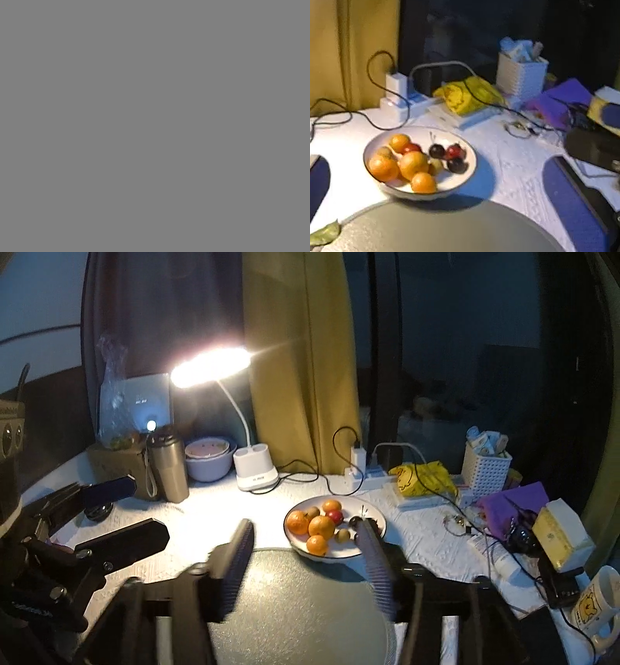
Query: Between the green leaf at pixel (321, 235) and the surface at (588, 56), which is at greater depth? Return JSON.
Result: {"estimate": "surface at (588, 56)"}
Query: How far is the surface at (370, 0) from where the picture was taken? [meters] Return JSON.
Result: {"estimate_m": 0.450}
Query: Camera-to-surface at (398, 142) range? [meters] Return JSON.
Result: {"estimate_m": 0.454}
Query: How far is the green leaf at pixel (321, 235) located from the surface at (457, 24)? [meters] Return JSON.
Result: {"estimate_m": 0.640}
